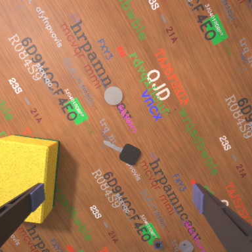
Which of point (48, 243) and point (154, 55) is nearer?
point (154, 55)

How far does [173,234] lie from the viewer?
25.3 centimetres

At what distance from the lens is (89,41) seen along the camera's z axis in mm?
220

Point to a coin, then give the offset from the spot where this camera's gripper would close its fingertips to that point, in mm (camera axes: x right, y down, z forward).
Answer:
(113,95), offset (-11, -87, 108)

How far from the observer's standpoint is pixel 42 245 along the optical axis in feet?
0.845

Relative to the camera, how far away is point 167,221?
9.85 inches

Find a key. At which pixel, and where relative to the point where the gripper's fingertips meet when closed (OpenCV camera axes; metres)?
(126, 152), offset (0.006, -0.009, 0.116)

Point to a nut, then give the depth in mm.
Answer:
[157, 245], 252 mm

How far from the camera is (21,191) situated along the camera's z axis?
0.678 feet

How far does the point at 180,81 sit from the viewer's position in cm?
22.5

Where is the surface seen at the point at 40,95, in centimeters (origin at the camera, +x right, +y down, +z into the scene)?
(-11.6, -4.2, 22.9)

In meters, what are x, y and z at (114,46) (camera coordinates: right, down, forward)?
(-0.014, -0.105, 0.220)

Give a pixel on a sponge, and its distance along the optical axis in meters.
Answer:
(25, 170), 0.203 meters

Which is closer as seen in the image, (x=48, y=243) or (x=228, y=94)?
(x=228, y=94)

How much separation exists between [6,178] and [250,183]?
328mm

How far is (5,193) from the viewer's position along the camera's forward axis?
0.207m

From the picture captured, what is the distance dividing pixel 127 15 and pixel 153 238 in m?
0.318

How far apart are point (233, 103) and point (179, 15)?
0.447 feet

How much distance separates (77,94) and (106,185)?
13.5 cm

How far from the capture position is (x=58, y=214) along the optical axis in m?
0.251
